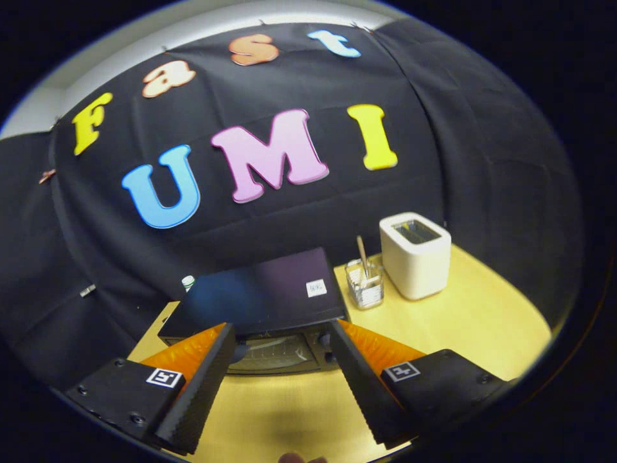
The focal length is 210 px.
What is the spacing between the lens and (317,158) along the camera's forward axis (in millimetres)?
770

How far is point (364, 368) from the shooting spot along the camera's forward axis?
0.079 metres

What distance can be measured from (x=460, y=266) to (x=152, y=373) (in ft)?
2.006

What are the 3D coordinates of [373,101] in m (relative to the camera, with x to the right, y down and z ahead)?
(0.304, -0.640, 0.715)

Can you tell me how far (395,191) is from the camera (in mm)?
856

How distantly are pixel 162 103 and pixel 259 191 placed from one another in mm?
672

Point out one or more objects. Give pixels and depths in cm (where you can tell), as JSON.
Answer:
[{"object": "toaster oven", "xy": [257, 296], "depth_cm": 31.2}, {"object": "white toaster", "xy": [414, 256], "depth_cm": 37.3}, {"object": "clear cup", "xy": [364, 283]}, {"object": "yellow table", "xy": [276, 411]}]

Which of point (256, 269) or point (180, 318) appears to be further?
point (256, 269)

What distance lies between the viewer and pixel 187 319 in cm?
27.6

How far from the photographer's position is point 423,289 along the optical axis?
0.395 m

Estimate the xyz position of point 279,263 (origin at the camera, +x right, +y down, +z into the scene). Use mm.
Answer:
(-55, 72, 401)

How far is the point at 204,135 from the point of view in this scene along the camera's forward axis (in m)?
0.677

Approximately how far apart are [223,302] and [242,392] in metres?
0.228

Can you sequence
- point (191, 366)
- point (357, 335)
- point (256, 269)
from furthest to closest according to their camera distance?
point (256, 269)
point (357, 335)
point (191, 366)

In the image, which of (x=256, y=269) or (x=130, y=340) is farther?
(x=130, y=340)

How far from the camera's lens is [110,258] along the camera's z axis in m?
0.647

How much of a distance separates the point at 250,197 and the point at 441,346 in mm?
803

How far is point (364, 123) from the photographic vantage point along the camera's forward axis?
0.740 meters
